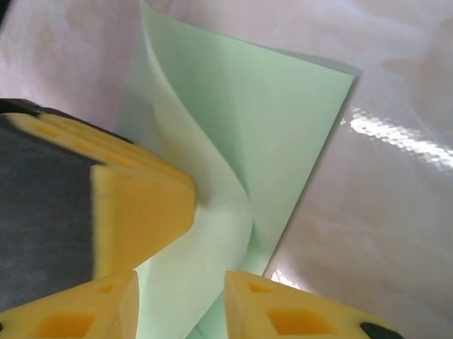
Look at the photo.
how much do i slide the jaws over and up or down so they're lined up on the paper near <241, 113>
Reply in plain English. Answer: Aligning the claw with the paper near <241, 113> in the gripper's frame takes 0.020 m right and 0.036 m up.
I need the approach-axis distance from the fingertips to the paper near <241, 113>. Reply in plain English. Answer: Only counting the approach direction, the paper near <241, 113> is forward of the fingertip plane by 0.039 m.
